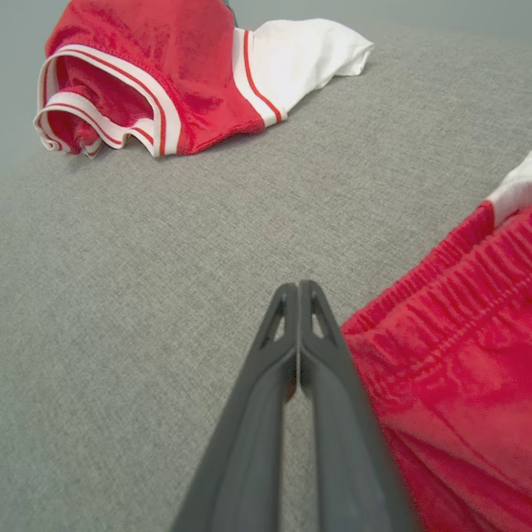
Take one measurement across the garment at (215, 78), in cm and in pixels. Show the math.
True span ≈ 21.8 cm
Opposite edges: (39, 78), (331, 78)
Span in pixels = 331 - 39 = 292 px
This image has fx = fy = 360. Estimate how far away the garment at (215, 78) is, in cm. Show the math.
Depth = focal length * true span / span in pixels = 360 * 21.8 / 292 = 26.9 cm
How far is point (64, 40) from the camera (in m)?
0.28
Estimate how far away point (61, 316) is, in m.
0.20
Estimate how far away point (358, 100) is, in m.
0.25
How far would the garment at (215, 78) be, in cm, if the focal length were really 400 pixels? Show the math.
Depth = focal length * true span / span in pixels = 400 * 21.8 / 292 = 29.9 cm
